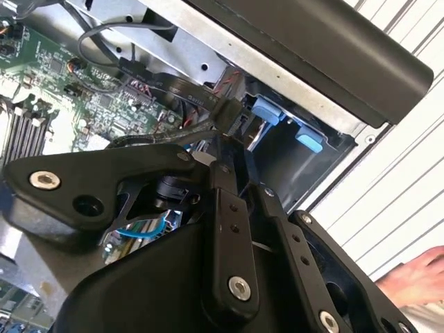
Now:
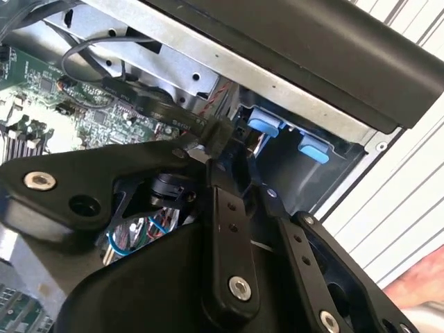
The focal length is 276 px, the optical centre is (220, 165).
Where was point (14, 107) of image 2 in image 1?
[22, 84]
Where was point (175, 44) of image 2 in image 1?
[193, 30]
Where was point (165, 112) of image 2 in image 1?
[182, 88]
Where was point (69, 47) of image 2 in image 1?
[82, 31]
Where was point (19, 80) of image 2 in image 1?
[30, 59]
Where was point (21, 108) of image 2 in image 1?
[29, 86]
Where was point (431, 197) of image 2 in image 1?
[415, 202]
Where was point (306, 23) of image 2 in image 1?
[311, 22]
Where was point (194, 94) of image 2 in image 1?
[201, 83]
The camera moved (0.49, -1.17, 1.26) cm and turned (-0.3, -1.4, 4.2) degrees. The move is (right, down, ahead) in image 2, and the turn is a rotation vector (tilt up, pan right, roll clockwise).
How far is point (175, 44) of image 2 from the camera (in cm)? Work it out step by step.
In image 1: (193, 30)
Lens distortion: small
With the camera's turn undone = (193, 30) rotated by (0.3, 1.4, -4.2) degrees = (190, 31)
Shift in x = 190 - 175 = 15 px
Pixels from centre = 190 - 220 = -30 px
Depth = (focal length · move right - pixels from centre · move ahead) / shift = (276 · 0.49 - (-30) · 1.26) / 15 = (135.24 - (-37.8)) / 15 = 173.04 / 15 = 11.5 cm
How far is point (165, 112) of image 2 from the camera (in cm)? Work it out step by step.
In image 1: (182, 88)
Lens distortion: small
With the camera's turn undone = (182, 88) rotated by (0.3, 1.4, -4.2) degrees = (183, 89)
Shift in y = 89 - 112 = -23 px
Pixels from centre = 89 - 165 = -76 px
Depth = (focal length · move down - pixels from centre · move ahead) / shift = (276 · (-1.17) - (-76) · 1.26) / (-23) = (-322.92 - (-95.76)) / (-23) = -227.16 / (-23) = 9.9 cm
